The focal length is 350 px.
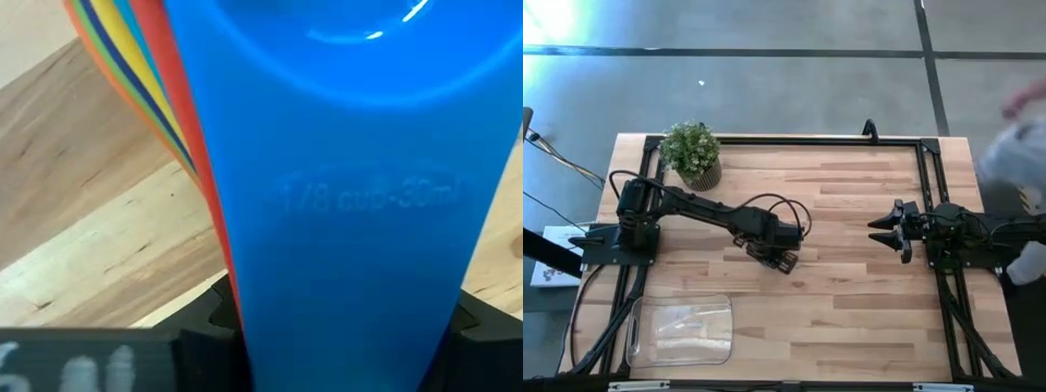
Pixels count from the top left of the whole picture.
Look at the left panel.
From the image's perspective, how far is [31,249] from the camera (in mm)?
130

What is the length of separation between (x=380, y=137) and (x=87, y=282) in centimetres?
12.9

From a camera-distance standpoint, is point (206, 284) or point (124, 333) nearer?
point (124, 333)

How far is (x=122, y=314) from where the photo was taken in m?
0.142

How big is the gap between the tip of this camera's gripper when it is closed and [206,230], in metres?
0.047

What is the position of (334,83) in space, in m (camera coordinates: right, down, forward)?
(0.008, -0.013, 0.041)

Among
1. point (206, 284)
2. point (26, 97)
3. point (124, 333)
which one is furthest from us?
point (206, 284)

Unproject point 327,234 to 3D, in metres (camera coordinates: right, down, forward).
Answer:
(0.009, 0.005, 0.047)

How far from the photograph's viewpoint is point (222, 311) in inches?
2.54

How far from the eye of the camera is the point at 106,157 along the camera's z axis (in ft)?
0.393

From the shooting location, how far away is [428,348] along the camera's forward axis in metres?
0.062

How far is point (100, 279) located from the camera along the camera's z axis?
13.6cm

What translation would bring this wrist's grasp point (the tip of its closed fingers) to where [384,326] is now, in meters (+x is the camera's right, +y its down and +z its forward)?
(-0.001, 0.001, -0.053)

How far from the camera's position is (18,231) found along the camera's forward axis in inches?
5.03

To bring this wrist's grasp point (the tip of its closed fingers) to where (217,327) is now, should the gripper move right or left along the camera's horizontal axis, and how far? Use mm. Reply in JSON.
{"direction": "left", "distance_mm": 28}

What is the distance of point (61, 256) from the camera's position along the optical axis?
0.132m

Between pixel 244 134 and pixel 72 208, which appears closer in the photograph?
pixel 244 134

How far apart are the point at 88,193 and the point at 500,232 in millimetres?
159

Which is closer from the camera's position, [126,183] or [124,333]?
[124,333]

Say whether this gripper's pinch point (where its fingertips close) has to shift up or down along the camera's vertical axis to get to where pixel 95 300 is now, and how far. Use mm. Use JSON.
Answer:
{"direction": "down", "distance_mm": 20}

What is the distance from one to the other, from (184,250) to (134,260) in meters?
0.018

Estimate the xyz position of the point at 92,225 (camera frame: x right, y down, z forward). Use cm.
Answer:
(-5.8, 1.0, 12.8)

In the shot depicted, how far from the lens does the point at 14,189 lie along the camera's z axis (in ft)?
0.402

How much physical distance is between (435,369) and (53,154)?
0.122m

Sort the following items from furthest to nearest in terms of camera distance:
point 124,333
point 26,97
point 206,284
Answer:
point 206,284
point 26,97
point 124,333

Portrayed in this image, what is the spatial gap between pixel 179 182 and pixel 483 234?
0.401 feet

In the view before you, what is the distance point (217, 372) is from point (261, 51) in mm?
42
